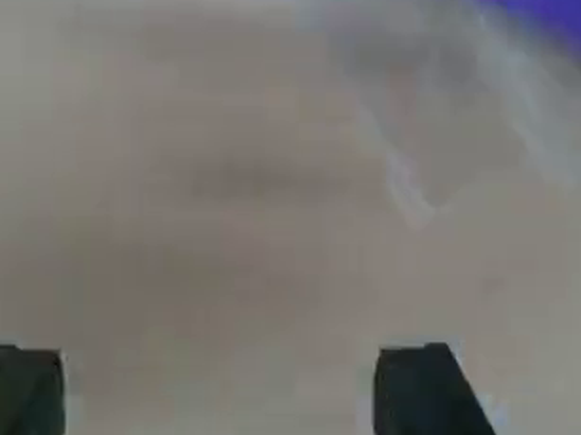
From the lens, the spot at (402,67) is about 48.6 centimetres away.
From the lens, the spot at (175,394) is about 57.4 centimetres away.
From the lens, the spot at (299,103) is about 49.1 centimetres away.
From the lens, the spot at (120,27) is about 46.4 centimetres away.
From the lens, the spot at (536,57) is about 48.9 centimetres away.
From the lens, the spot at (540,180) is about 52.4 centimetres away.
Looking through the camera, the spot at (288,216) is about 52.2 centimetres away.
